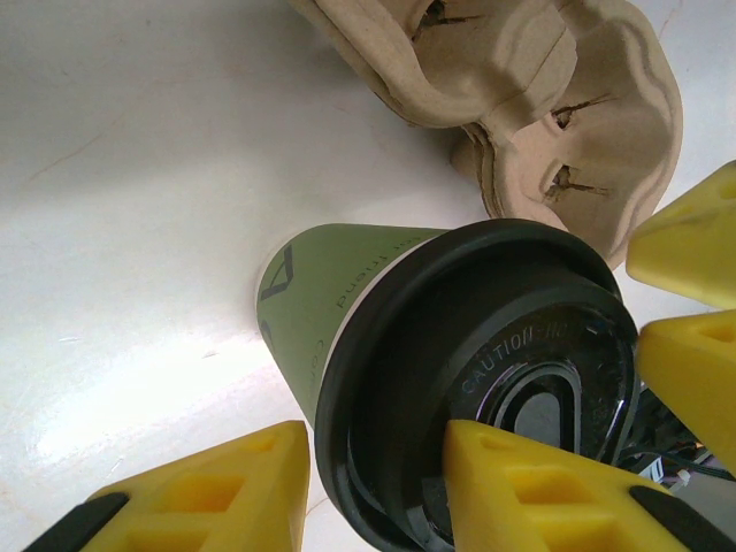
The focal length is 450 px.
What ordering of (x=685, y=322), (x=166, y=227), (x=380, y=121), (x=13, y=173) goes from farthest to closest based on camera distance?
(x=380, y=121) > (x=166, y=227) > (x=13, y=173) > (x=685, y=322)

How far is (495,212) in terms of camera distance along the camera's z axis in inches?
7.21

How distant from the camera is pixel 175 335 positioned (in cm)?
17.8

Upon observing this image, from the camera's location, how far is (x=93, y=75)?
147mm

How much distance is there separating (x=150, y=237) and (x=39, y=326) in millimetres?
47

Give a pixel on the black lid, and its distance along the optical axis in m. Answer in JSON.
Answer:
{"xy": [506, 346], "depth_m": 0.094}

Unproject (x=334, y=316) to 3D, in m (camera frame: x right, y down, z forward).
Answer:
(-0.008, 0.010, 0.111)

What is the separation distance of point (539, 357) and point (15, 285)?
0.537 ft

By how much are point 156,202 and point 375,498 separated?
12.9 centimetres

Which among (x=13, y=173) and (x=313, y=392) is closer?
(x=313, y=392)

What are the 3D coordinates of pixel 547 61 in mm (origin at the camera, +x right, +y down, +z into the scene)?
(67, -80, 169)

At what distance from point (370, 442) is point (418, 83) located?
11.0 cm

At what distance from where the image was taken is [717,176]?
12.4 centimetres

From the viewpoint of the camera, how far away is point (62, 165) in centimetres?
14.8

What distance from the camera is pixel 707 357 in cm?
8.1

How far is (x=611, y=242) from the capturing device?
21.4cm

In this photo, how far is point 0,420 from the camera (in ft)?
0.509

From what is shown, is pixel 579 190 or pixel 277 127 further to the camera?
pixel 579 190
